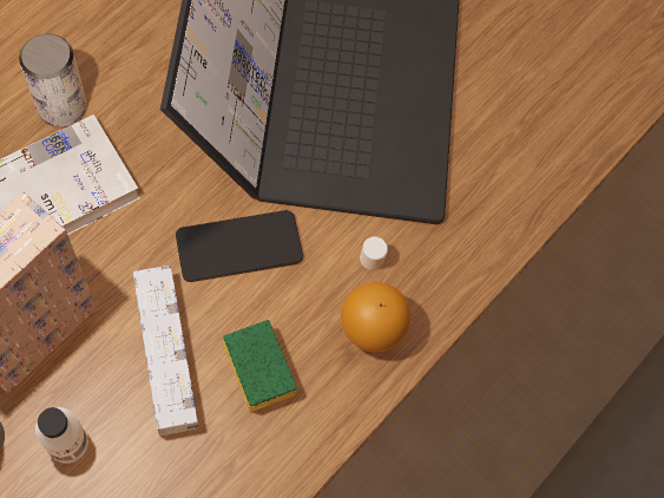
What distance separates the box at column 165, row 351 from the camera in inches? Reply in plain English. Answer: Roughly 45 in.
Along the viewing direction, how far away is the laptop at column 316, row 85 in inches? Reply in plain English. Answer: Close to 52 in.
Quick one: depth of the can at column 53, row 79 in inches? Reply in plain English. Answer: I'd say 46 in.
From the camera, how far is the spot at column 426, row 185 in inches? Reply in plain English. Answer: Somewhere near 50 in.
How far is the sponge at column 260, row 365 from where the picture was taken in inches? Reply in plain English. Answer: Its depth is about 45 in.
Would you say the spot at column 485, row 207 lies more than 83 in from where the camera is? Answer: no
